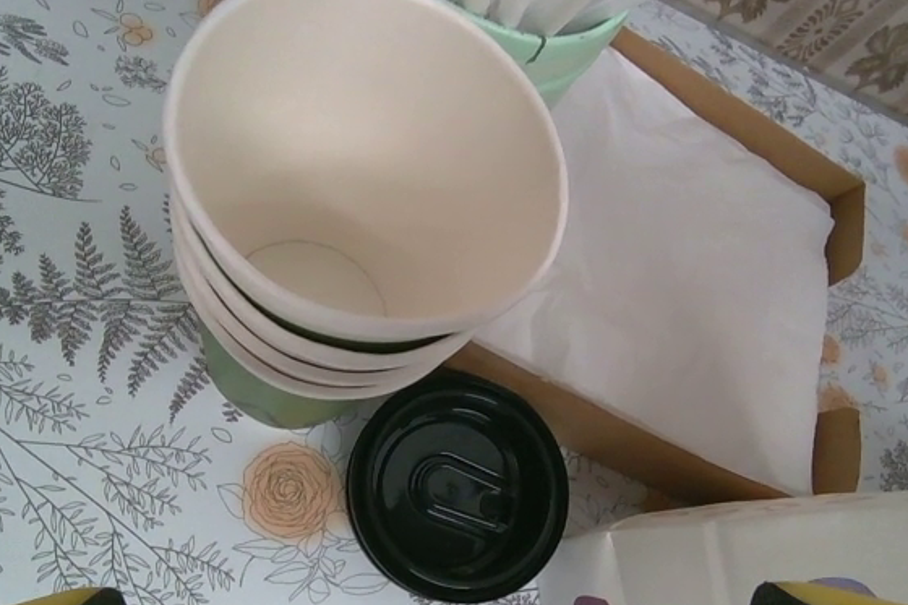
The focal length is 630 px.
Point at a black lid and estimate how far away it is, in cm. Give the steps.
Location: (458, 476)
Edge pixels: (358, 440), (558, 540)
Size in the image = sqrt((558 - 358)**2 + (540 - 440)**2) = 224 px
Actual size ~ 9.0 cm
Depth = focal length * actual size / size in the image = 630 * 9.0 / 224 = 25.3 cm
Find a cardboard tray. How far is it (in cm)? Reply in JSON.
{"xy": [584, 427], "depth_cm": 28.0}
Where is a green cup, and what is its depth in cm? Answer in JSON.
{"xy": [552, 62], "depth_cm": 16.8}
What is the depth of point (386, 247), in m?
0.218
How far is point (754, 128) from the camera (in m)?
0.351
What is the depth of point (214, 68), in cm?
13.5
